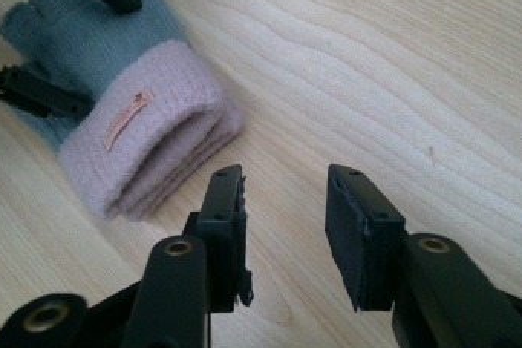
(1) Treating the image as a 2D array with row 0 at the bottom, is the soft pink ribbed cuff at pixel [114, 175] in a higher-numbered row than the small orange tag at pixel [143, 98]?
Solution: no
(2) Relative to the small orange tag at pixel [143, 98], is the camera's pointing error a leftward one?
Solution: no
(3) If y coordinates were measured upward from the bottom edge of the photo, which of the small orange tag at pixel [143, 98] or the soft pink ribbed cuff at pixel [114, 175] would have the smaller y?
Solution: the soft pink ribbed cuff
